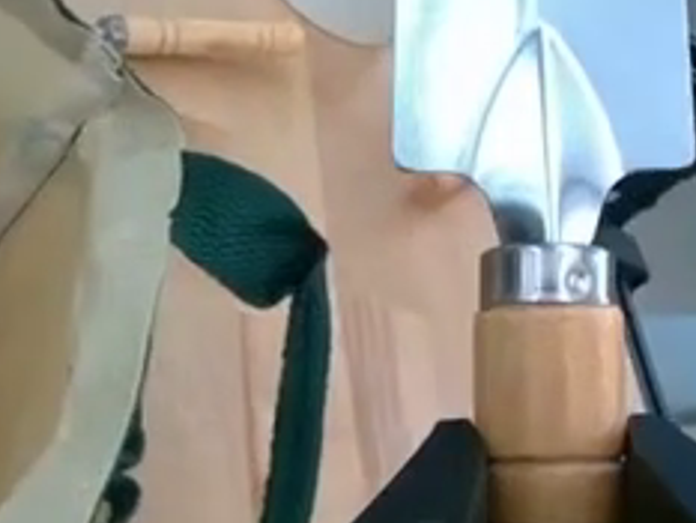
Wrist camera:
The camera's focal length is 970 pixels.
Need depth of point column 607, row 130 from the camera. A rough figure will do. Write numbers in words. -> ten centimetres
Need depth of point column 374, row 76 from the camera. A rough figure will do. Write numbers in words. -> fifty-three centimetres
Need depth of point column 616, row 503 from the camera. A rough figure will do. Write numbers in words. -> nine centimetres
